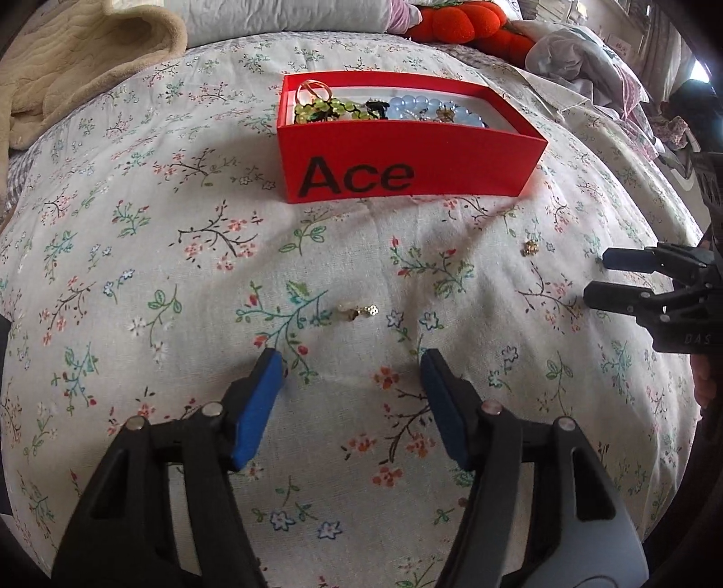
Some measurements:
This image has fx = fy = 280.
(1) How far from the camera would you say point x=491, y=190 is?
[A] 81.6 centimetres [B] 17.9 centimetres [C] 38.2 centimetres [D] 174.1 centimetres
Solution: B
(2) What's the z-distance of point x=474, y=214 from the camera?
[A] 16.8 centimetres [B] 9.8 centimetres [C] 28.7 centimetres [D] 5.7 centimetres
Solution: A
(3) Depth check: is point x=180, y=95 in front of point x=335, y=409 from the camera's point of view?
[A] Yes [B] No
Solution: B
(4) Which sits closer to the camera, point x=182, y=377 or point x=242, y=150, in this frame?
[A] point x=182, y=377 [B] point x=242, y=150
Solution: A
